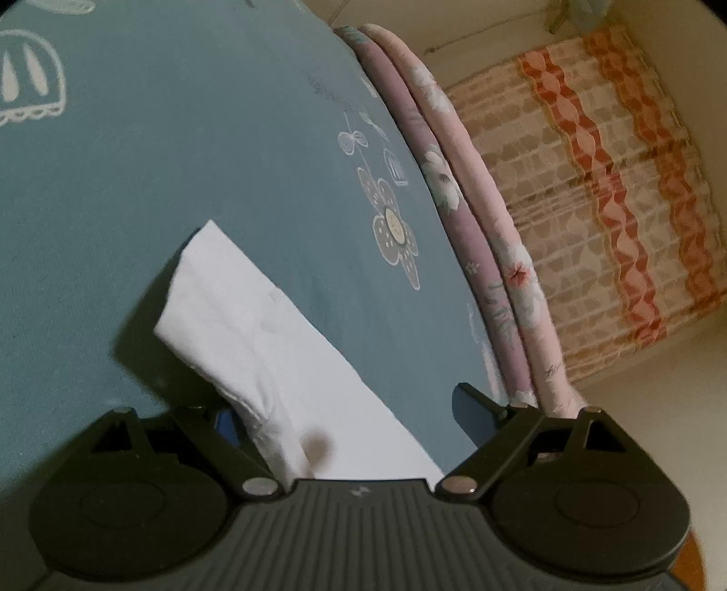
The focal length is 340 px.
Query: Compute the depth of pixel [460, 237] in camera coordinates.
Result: Around 0.91 metres.
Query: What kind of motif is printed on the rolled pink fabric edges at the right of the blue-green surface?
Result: Flowers
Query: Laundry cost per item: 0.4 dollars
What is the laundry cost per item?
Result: The laundry cost is 0.4 dollars per item.
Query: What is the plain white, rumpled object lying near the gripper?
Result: It is a piece of white cloth, possibly a garment.
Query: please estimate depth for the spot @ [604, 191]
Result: Around 1.81 metres.
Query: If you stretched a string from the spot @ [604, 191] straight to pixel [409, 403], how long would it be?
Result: Around 2.44 metres.
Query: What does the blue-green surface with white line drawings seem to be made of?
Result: Fabric
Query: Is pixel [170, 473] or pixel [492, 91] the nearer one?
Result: Pixel [170, 473].
